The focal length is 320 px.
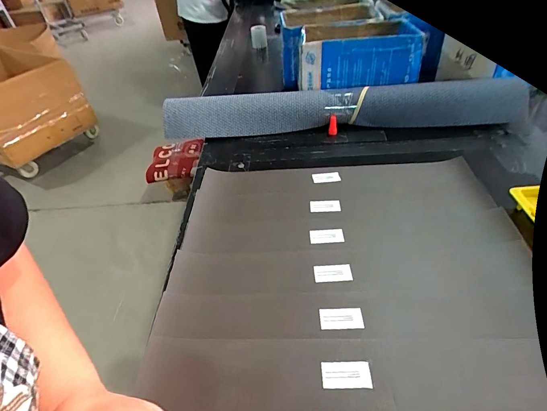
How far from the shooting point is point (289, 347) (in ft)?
1.201

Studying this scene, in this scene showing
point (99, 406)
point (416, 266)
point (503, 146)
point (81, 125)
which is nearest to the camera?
point (99, 406)

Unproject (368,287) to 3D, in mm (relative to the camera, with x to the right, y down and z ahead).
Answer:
(123, 106, 421)

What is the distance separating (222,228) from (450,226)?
1.165 feet

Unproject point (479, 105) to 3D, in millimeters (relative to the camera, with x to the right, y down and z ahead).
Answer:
(448, -217, 704)

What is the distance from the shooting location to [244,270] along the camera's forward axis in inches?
17.84

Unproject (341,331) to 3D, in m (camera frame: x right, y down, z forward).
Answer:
(0.080, 0.148, 0.380)

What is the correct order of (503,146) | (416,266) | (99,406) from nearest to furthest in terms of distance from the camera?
1. (99,406)
2. (416,266)
3. (503,146)

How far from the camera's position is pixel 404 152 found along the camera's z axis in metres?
0.667

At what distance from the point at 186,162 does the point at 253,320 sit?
4.921 feet

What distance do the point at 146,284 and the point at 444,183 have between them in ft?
4.260

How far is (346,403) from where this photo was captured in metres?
0.320

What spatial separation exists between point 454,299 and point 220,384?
294 mm

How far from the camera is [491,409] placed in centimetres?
31.0

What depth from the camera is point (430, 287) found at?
0.414 metres

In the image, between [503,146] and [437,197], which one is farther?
[503,146]

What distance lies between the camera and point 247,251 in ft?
1.586

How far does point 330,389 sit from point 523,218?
1.481ft

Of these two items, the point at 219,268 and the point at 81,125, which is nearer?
the point at 219,268

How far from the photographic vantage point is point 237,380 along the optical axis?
0.343 m

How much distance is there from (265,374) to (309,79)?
2.280 feet

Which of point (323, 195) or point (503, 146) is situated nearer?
point (323, 195)

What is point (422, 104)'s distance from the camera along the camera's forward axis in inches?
28.61
